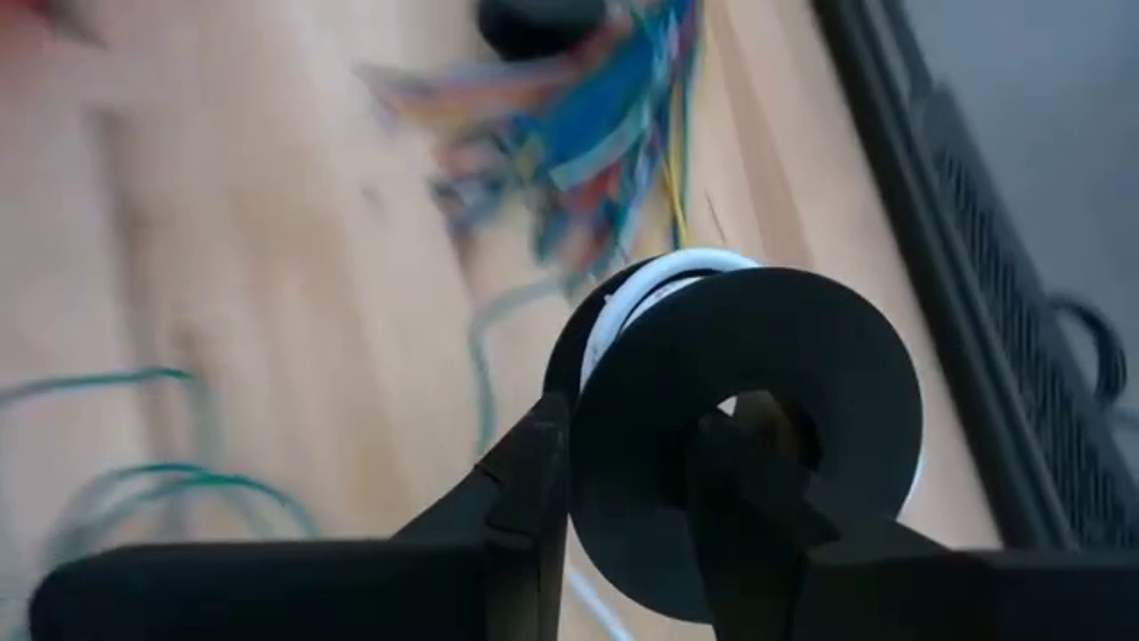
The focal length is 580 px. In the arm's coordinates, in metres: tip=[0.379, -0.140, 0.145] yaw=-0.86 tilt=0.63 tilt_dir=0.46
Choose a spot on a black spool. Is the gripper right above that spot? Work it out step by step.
Black spool: pixel (828, 348)
Spot straight below the gripper: (628, 421)
Offset right in the image ≈ 0.031 m
Offset up in the image ≈ 0.012 m
Image right, in the arm's axes = (cos(yaw), sin(yaw)) = (cos(-0.86), sin(-0.86)) = (0.652, -0.758)
Image up, in the arm's axes = (-sin(yaw), cos(yaw)) = (0.758, 0.652)
Move = offset right × image right + offset up × image up = 0.031 × (0.652, -0.758) + 0.012 × (0.758, 0.652) = (0.029, -0.016) m
Target = tip + move = (0.379, -0.140) + (0.029, -0.016) = (0.408, -0.156) m
Length of the move = √(0.029² + (-0.016)²) = 0.033 m
Lined up (within 0.02 m)? 0.033 ≥ 0.02, so no
